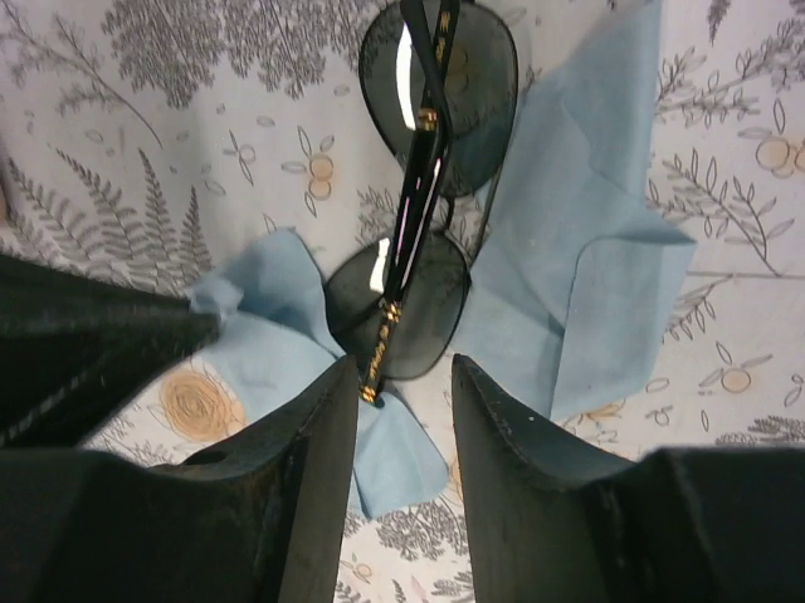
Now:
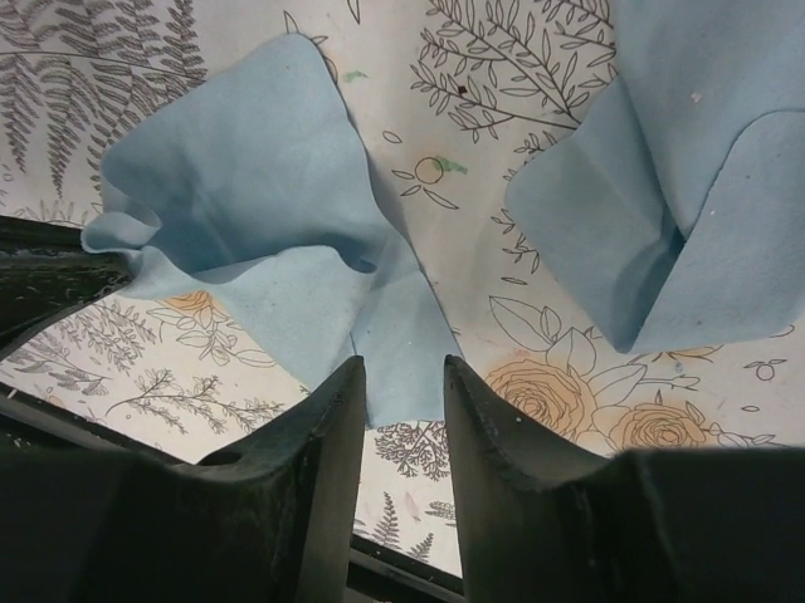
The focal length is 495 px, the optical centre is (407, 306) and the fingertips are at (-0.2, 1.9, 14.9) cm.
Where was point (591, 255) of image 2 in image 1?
[510, 356]
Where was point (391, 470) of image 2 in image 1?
[395, 556]
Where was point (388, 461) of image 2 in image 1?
[391, 549]
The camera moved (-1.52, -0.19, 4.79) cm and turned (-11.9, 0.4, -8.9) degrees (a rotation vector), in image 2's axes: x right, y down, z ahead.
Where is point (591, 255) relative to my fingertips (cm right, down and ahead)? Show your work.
In image 1: (510, 356)
Lens distortion: small
Without the rotation = (510, 356) rotated by (11.9, -0.4, 8.9) degrees = (505, 268)
Disparity in x = 505 - 591 = -86 px
Pixels from centre = 505 - 407 = 98 px
Depth = (focal length * move right - pixels from centre * move ahead) / disparity = (495 * (-1.52) - 98 * 4.79) / (-86) = (-752.4 - 469.42) / (-86) = -1221.82 / (-86) = 14.2 cm
Right of the camera = (x - centre x) * depth / focal length = (591 - 407) * 14.2 / 495 = 5.3 cm
Down from the camera = (y - centre y) * depth / focal length = (255 - 306) * 14.2 / 495 = -1.5 cm
Offset = (right, down, depth) - fingertips = (5.3, -1.5, 14.2) - (-0.2, 1.9, 14.9) = (5.5, -3.4, -0.7) cm
Would the fingertips close on that exact spot? no
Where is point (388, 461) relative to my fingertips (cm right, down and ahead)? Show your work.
In image 1: (391, 549)
Lens distortion: small
Without the rotation = (391, 549) rotated by (11.9, -0.4, 8.9) degrees = (362, 427)
Disparity in y = 427 - 461 = -34 px
Pixels from centre = 427 - 306 = 121 px
Depth = (focal length * move down - pixels from centre * move ahead) / disparity = (495 * (-0.19) - 121 * 4.79) / (-34) = (-94.05 - 579.59) / (-34) = -673.64 / (-34) = 19.8 cm
Right of the camera = (x - centre x) * depth / focal length = (388 - 407) * 19.8 / 495 = -0.8 cm
Down from the camera = (y - centre y) * depth / focal length = (461 - 306) * 19.8 / 495 = 6.2 cm
Offset = (right, down, depth) - fingertips = (-0.8, 6.2, 19.8) - (-0.2, 1.9, 14.9) = (-0.6, 4.3, 4.9) cm
Would the fingertips close on that exact spot? no
